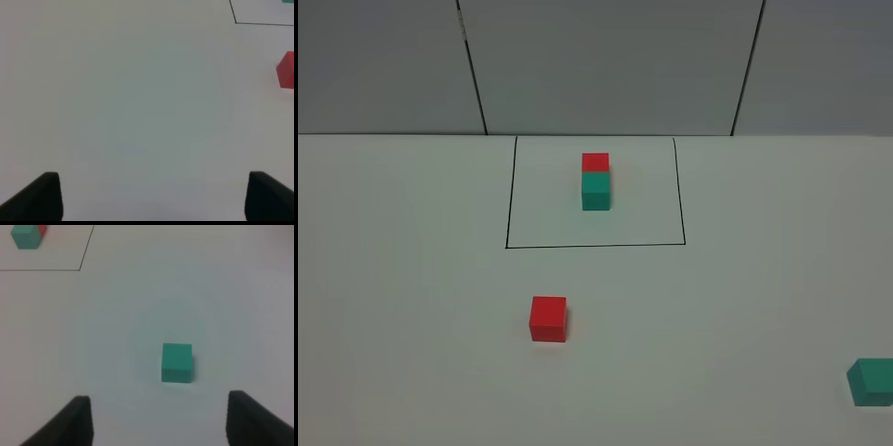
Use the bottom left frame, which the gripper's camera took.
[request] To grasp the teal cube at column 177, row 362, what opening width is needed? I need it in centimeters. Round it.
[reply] approximately 4 cm
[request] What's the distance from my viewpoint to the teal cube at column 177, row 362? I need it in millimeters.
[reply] approximately 369 mm
